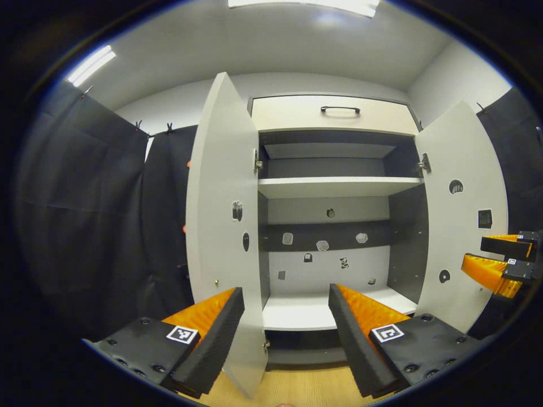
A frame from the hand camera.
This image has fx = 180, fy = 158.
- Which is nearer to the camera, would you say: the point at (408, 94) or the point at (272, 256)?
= point at (272, 256)
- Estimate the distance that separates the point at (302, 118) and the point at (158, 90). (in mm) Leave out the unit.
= 2365
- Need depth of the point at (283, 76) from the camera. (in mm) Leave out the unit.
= 1472
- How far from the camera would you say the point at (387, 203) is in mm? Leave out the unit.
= 687
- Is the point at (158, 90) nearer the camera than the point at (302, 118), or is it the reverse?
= point at (302, 118)
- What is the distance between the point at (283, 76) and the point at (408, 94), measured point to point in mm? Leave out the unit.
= 1610
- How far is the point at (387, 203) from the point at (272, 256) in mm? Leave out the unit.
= 577
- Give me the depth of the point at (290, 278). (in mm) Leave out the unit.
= 729
